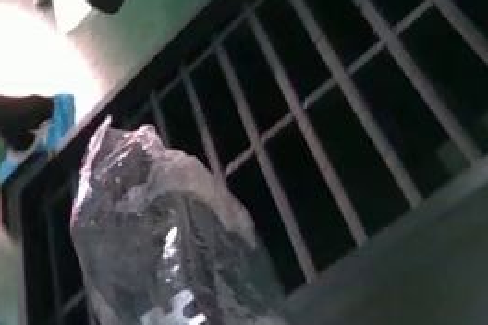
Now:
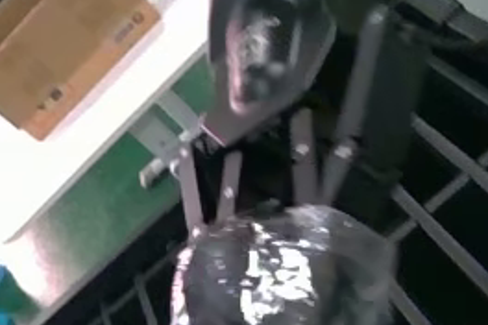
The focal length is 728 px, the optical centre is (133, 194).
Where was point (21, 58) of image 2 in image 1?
out of view
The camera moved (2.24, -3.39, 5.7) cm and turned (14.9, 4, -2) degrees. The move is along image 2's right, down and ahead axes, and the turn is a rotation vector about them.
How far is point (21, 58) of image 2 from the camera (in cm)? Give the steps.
Match in image 1: out of view, so can't triangulate
Depth by eye ~ 115.2 cm
